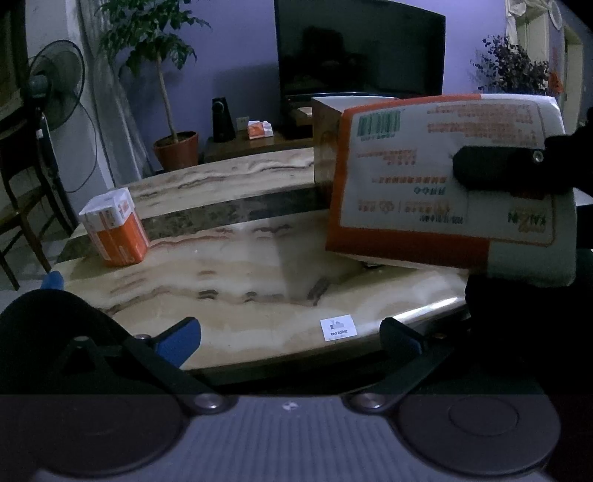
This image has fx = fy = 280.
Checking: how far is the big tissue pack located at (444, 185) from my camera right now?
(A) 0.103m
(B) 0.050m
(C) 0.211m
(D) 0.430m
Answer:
(A) 0.103m
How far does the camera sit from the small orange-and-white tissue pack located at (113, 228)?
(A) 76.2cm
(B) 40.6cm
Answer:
(B) 40.6cm
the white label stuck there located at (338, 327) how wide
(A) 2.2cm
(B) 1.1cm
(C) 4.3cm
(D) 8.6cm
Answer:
(C) 4.3cm
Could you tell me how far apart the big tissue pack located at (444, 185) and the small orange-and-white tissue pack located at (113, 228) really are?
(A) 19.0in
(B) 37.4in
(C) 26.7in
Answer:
(A) 19.0in
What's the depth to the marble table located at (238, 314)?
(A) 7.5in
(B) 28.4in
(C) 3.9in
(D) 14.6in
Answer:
(D) 14.6in
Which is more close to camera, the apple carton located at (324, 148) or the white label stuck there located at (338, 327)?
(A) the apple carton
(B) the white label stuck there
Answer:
(B) the white label stuck there
